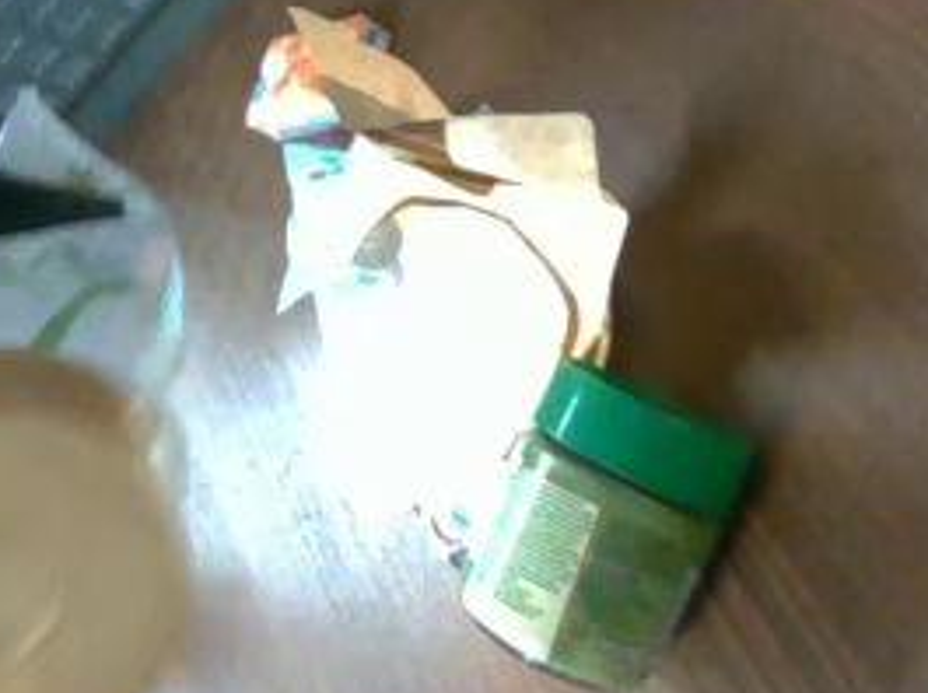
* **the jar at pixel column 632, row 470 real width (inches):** 2.4
